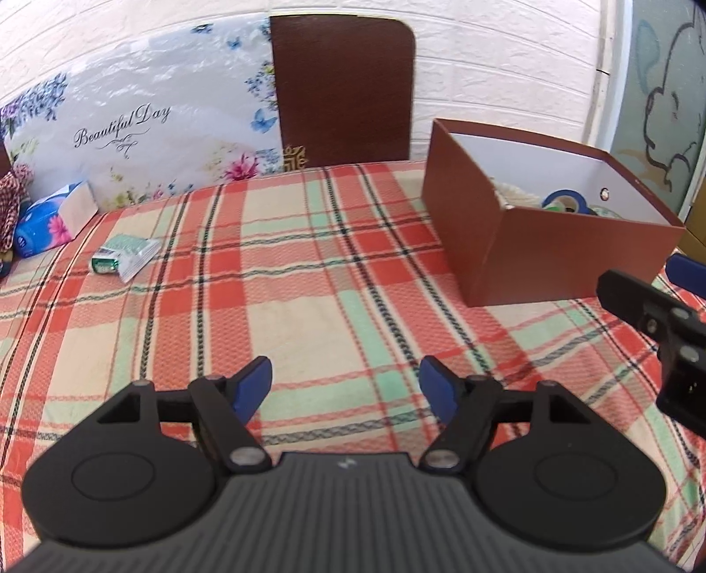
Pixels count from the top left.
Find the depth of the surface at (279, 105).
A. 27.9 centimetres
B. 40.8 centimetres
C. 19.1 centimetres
B.
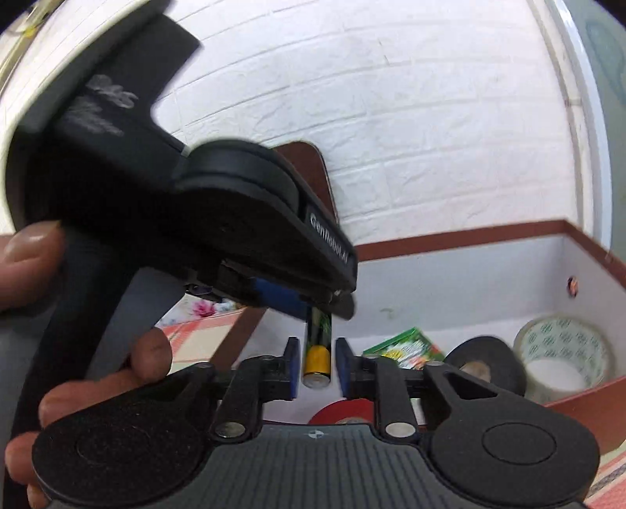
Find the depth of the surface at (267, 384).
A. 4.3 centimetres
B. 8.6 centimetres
B.
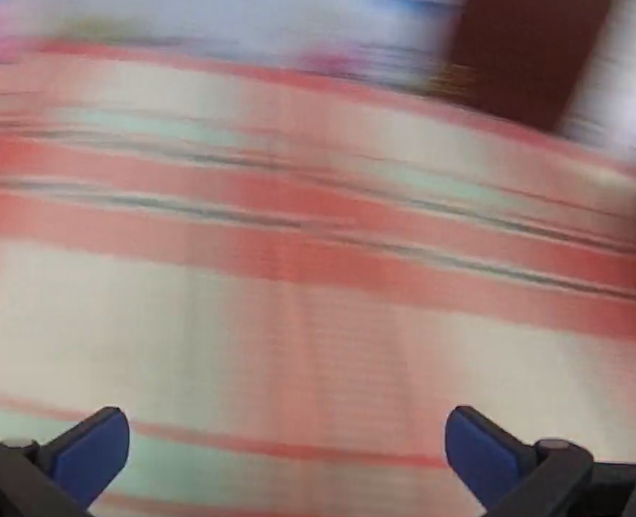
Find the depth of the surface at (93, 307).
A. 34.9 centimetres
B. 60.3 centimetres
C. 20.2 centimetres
C.
